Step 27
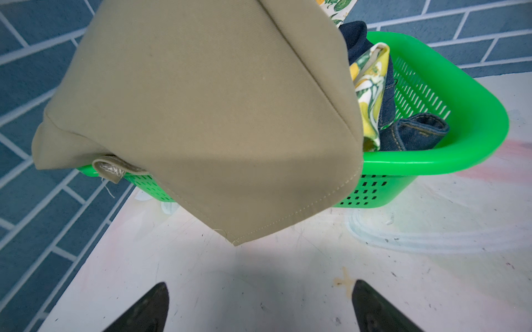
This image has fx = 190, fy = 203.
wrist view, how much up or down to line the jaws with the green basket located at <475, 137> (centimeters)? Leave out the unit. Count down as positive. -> -5.5
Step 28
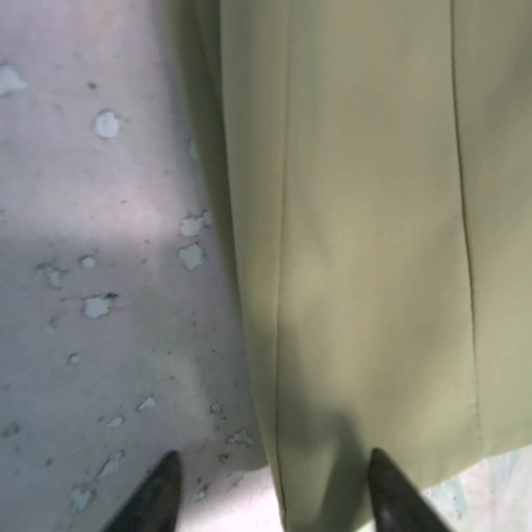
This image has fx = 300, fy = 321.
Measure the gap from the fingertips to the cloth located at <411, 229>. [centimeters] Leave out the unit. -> 8.2
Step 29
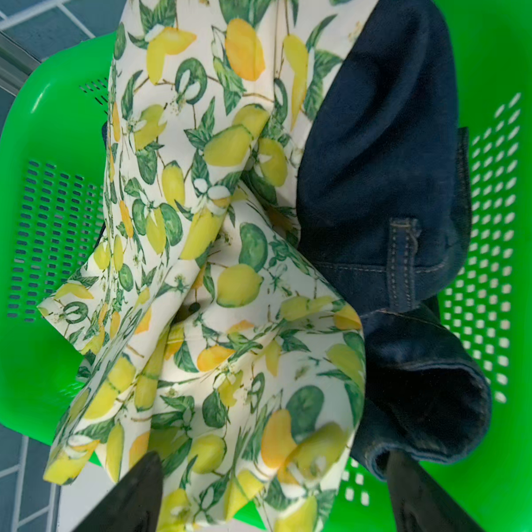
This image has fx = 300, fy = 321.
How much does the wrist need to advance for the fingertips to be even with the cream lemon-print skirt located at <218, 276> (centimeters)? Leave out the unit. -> 8.0
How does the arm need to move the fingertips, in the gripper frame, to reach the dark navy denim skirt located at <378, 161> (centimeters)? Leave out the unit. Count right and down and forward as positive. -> (+4.8, -7.1, +8.5)
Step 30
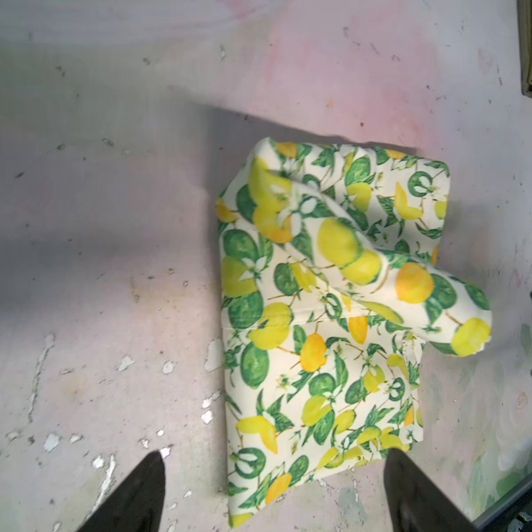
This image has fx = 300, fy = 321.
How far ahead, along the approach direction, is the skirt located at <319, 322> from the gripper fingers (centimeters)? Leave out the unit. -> 10.4
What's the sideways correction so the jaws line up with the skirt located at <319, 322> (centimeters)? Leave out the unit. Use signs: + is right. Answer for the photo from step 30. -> +2.9
